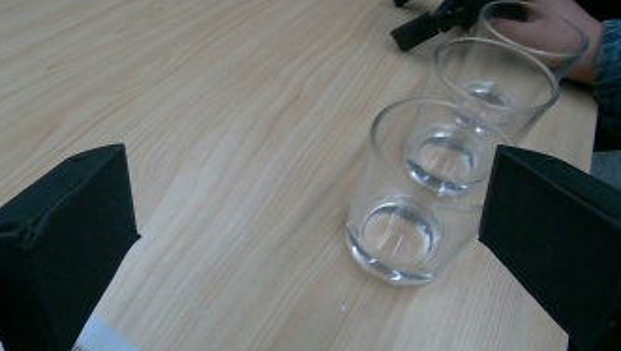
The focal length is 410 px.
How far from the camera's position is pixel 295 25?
422 mm

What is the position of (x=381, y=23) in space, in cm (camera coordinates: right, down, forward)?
(7.7, -16.5, 44.9)

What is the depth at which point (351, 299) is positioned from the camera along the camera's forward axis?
0.231m

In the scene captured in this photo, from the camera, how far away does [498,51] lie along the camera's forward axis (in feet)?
0.903

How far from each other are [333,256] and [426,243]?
0.206 ft

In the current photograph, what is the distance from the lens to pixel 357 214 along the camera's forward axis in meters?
0.229

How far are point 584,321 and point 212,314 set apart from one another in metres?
0.179

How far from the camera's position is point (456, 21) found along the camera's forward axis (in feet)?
1.226

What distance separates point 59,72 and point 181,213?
7.30 inches

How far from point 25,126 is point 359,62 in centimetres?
28.6

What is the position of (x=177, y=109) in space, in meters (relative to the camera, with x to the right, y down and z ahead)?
(-0.105, -0.052, 0.315)

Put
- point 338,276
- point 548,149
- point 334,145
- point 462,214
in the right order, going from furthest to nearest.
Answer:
point 548,149 → point 334,145 → point 338,276 → point 462,214

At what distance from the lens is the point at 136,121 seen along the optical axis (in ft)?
0.988

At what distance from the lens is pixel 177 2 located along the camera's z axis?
42.3cm

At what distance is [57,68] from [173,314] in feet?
0.810

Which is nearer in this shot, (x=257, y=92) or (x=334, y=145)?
(x=334, y=145)

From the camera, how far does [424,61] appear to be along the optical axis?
410 millimetres

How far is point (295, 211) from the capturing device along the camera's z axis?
26.6 cm

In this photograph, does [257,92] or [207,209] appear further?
[257,92]

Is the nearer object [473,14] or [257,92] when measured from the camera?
[257,92]

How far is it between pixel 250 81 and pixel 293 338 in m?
0.220

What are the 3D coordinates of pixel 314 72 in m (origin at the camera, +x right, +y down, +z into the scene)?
(0.003, -0.094, 0.372)

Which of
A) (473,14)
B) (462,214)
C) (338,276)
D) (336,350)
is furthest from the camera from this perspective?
(473,14)
